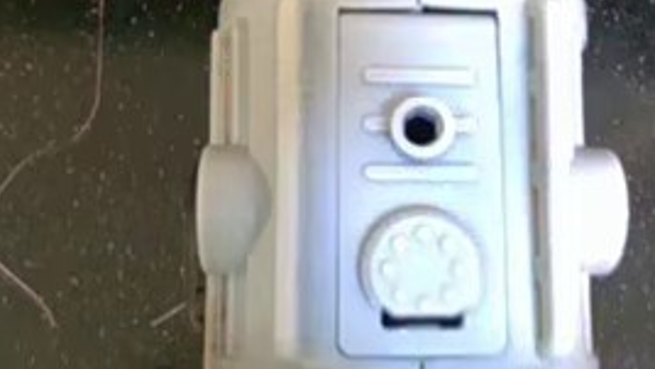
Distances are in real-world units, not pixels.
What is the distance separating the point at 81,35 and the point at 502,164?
0.103m

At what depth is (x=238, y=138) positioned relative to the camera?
0.090 m

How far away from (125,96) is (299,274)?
85mm

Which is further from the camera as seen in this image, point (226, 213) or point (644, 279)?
point (644, 279)

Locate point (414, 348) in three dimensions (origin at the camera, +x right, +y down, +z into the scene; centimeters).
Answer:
(0.9, 1.7, 8.0)

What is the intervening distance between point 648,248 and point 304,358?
98 millimetres

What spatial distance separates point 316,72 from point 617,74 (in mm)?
95

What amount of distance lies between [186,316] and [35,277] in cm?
2.9

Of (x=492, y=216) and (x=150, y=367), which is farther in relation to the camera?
(x=150, y=367)

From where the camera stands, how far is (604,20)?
0.162 metres

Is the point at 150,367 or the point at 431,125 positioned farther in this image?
the point at 150,367

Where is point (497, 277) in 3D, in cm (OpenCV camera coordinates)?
(1.8, 1.0, 8.1)

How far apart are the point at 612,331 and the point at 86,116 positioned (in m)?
0.109

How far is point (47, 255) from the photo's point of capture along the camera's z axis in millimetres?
150

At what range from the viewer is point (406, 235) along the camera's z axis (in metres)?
0.081

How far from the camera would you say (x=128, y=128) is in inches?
6.08

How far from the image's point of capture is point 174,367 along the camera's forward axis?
146mm

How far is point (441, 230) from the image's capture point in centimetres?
8.1

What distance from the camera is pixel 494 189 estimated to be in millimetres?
83

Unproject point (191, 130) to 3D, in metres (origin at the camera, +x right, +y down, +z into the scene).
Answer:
(-0.026, -0.010, 0.155)

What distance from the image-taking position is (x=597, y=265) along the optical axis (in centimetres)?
8.5
